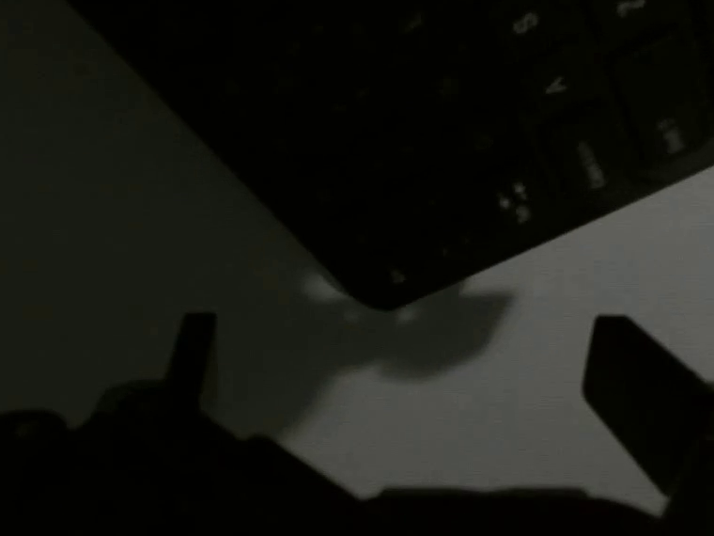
1. Depth-wise, which is further back, the keyboard at pixel [459, 87] or the point at [665, 313]?
A: the keyboard at pixel [459, 87]
B: the point at [665, 313]
B
2. Can you tell if the point at [302, 435] is more than 60 cm away from the camera?
A: Yes
B: No
B
3. Report the depth value at the point at [129, 108].
A: 64.1 cm
B: 17.3 cm
C: 41.4 cm
D: 26.8 cm
B
4. how far behind the point at [153, 177], depth-wise, is the point at [505, 278]?
A: 2.6 cm
B: 4.9 cm
B
5. Depth to the point at [712, 266], please.
A: 24.4 cm
B: 11.8 cm
C: 35.2 cm
D: 16.9 cm
A
6. Give the 3D distance separating the point at [665, 313] and the keyboard at pixel [459, 87].
A: 20.8 cm
B: 43.5 cm
C: 14.4 cm
D: 30.1 cm
C
